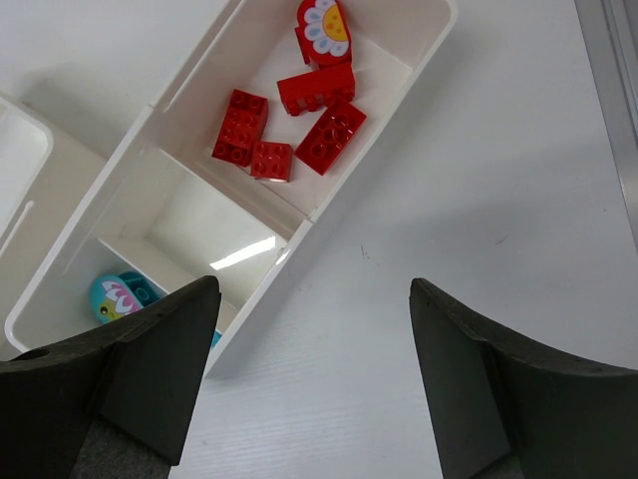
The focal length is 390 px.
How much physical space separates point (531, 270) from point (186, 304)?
1.044ft

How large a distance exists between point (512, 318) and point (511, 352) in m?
0.300

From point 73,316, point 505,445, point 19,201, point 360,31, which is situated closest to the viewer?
point 505,445

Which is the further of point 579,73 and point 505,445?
point 579,73

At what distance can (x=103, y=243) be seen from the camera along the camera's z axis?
312 millimetres

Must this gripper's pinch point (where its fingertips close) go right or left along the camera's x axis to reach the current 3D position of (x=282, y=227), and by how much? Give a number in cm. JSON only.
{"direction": "left", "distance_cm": 3.4}

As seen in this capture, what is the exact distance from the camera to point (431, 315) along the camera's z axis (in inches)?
4.71

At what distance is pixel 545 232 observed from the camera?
0.344 metres

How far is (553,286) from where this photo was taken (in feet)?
1.126

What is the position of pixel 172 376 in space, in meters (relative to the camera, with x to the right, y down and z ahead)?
(-0.043, 0.039, 0.108)

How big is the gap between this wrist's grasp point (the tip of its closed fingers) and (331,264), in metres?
0.206

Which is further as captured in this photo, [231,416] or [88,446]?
[231,416]

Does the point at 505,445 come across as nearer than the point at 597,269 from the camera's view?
Yes

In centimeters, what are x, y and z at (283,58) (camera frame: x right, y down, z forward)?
(-4.0, -16.2, 35.4)

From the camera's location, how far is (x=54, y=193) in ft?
1.001

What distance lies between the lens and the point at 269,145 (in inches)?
13.23

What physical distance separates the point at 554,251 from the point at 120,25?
45.3 cm

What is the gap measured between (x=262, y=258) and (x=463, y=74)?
24.5 centimetres

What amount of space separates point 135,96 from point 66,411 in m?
0.369

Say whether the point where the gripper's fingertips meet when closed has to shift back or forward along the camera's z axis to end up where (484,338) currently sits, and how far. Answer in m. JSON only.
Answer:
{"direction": "back", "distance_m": 0.062}

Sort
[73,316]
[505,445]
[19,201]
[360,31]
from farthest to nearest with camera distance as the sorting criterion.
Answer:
[360,31]
[73,316]
[19,201]
[505,445]

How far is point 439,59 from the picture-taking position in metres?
0.350

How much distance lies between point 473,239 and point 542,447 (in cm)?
30.3

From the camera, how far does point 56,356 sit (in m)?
0.074

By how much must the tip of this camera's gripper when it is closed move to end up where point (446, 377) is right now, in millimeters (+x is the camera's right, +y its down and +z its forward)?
(38, 19, -45)

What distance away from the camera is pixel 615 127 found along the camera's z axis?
34.4 cm

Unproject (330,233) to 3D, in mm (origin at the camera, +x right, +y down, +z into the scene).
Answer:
(2, -3, 355)
